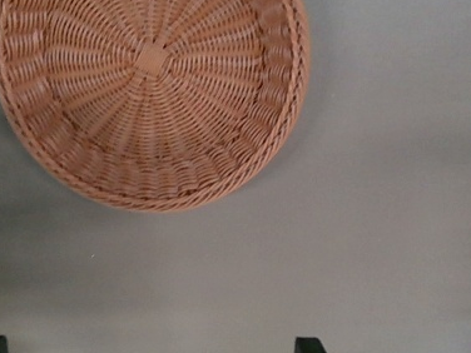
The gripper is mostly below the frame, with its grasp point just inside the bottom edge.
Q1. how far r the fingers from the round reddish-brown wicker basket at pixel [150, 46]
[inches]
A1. ~14.5 inches

